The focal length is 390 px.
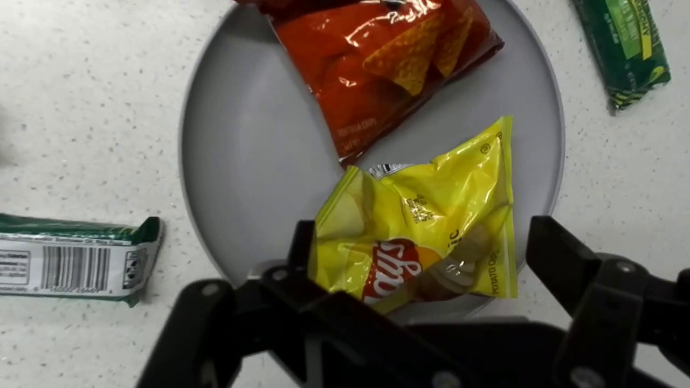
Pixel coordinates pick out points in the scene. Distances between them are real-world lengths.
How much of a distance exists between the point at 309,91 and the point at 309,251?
0.149 metres

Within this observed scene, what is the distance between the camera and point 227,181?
0.246 m

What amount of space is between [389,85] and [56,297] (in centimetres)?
23.4

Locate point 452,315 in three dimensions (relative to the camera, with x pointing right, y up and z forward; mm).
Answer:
(77, -94, 292)

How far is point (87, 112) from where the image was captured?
22.9cm

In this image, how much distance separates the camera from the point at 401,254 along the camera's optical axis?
24.8 centimetres

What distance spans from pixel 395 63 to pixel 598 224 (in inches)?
9.33

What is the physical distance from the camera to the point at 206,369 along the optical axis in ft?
0.270

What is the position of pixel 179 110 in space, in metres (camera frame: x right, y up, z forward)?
(-0.103, 0.048, 0.240)

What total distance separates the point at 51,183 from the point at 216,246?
0.100 meters

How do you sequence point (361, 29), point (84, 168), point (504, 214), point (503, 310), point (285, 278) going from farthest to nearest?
point (503, 310), point (504, 214), point (84, 168), point (361, 29), point (285, 278)

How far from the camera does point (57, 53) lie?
0.222 m

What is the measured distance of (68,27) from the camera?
0.726ft

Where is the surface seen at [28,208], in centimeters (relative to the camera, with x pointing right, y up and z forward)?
(-18.5, -1.1, 22.8)

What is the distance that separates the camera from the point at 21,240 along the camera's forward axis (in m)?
0.208

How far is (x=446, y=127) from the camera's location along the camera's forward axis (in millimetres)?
280

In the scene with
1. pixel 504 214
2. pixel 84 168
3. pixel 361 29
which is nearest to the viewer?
pixel 361 29

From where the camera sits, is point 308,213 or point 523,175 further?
point 523,175

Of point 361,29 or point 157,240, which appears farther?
point 157,240

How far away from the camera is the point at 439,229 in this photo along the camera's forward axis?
24.8 centimetres

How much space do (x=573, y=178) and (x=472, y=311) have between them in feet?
0.445

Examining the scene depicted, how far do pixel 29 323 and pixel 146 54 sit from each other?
175 millimetres
